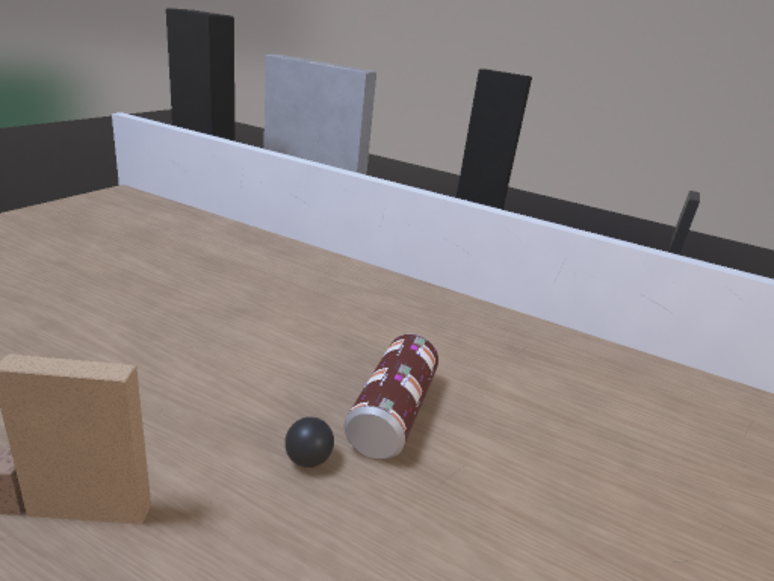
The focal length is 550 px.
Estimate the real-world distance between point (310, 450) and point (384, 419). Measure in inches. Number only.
2.5
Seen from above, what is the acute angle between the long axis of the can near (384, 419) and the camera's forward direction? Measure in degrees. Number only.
14
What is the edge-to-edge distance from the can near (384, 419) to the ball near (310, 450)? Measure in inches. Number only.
0.5
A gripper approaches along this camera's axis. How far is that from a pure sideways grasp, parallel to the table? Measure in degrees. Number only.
27
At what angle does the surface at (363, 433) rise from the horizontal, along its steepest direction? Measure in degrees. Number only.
90
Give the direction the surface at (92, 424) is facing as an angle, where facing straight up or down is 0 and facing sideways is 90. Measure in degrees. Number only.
90
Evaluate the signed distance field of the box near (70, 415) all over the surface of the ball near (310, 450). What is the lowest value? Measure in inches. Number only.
4.0
